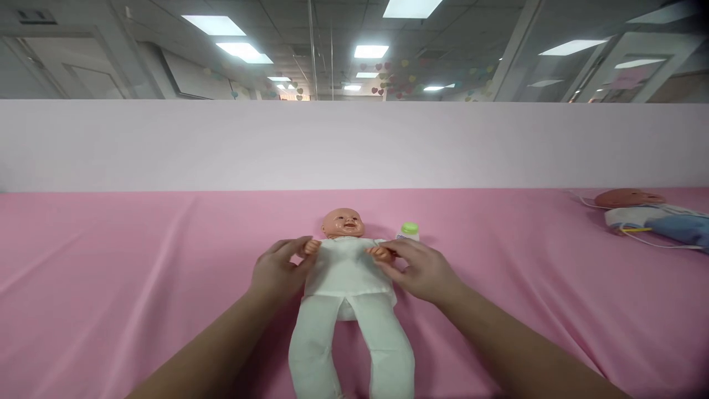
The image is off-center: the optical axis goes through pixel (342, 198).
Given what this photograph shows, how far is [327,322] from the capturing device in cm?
26.3

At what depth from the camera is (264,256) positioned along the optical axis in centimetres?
30.0

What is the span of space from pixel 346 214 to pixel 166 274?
1.513ft

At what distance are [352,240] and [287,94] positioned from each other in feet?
24.07

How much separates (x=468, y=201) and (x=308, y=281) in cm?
84.6

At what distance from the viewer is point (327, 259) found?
1.236ft

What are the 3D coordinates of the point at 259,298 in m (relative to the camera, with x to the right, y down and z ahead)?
(-0.120, 0.192, 0.255)

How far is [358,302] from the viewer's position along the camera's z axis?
279 mm

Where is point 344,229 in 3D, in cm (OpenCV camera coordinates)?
(0.4, 9.9, 42.3)

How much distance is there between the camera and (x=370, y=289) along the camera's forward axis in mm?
308

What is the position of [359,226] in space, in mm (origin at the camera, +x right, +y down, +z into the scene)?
(43, 91, 445)

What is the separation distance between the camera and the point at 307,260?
32.2 cm

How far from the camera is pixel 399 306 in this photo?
33.4cm

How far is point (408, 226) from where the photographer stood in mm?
448

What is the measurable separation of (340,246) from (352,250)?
29mm

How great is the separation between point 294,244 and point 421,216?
0.54 m

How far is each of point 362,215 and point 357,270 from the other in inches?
13.76

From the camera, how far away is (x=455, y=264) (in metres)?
0.43
